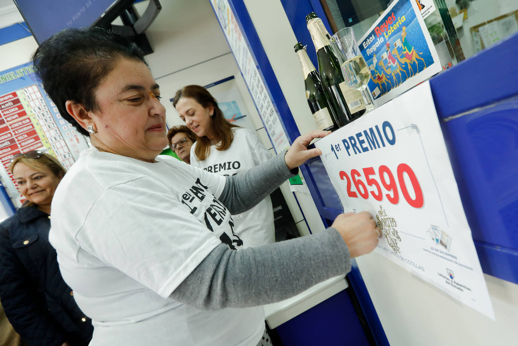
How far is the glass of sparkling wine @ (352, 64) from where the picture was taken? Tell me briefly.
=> The glass of sparkling wine @ (352, 64) sits about 27.7in away.
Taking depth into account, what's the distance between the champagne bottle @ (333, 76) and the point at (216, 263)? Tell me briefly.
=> Best guess: 23.6in.
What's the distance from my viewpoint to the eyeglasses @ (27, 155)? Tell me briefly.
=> Around 60.9in.
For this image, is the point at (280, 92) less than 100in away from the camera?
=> Yes.
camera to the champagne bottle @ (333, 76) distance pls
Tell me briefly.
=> Roughly 35.8in from the viewpoint.
